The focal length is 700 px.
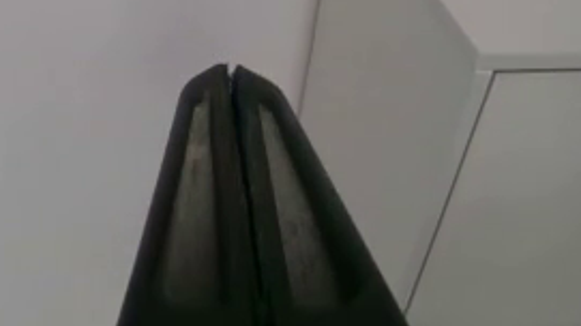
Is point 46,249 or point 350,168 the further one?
point 46,249

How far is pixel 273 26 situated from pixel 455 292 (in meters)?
0.263

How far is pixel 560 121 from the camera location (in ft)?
1.157

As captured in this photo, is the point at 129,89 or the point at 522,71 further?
the point at 129,89

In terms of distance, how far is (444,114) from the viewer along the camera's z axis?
353mm

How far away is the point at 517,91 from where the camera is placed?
1.093ft

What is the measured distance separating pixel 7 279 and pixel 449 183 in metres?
0.514

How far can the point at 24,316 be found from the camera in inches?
29.18

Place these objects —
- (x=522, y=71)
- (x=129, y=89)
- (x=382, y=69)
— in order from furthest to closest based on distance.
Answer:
(x=129, y=89) > (x=382, y=69) > (x=522, y=71)

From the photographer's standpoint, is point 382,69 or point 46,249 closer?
point 382,69

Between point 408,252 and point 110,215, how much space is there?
36.0cm

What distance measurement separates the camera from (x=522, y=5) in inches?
13.89

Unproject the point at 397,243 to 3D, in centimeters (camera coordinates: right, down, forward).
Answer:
(5.9, 4.6, 42.0)

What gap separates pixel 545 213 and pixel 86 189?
410mm

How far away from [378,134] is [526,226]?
0.099 m

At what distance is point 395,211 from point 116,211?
33.8 centimetres

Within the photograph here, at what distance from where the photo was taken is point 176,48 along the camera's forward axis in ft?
1.875

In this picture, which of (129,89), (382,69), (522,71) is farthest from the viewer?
(129,89)

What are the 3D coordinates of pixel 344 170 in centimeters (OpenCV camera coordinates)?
(3.6, 0.5, 51.7)

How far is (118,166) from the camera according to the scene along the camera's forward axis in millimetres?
636

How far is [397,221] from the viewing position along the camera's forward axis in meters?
0.419

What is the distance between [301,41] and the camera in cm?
59.4

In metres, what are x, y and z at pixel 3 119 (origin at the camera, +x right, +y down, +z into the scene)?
(-0.250, -0.038, 0.576)
